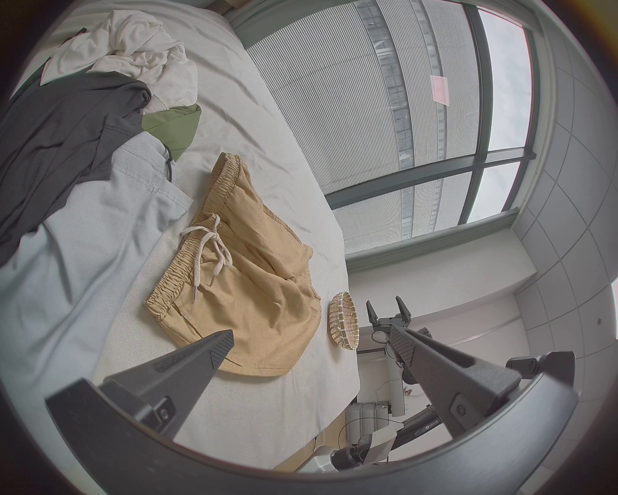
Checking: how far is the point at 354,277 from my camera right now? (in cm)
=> 215 centimetres.
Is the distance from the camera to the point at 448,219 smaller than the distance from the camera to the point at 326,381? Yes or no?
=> No.
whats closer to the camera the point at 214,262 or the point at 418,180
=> The point at 214,262.
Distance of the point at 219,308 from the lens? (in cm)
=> 22 centimetres.
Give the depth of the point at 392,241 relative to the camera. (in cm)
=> 193 centimetres.
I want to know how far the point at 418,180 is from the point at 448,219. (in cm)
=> 91 centimetres.
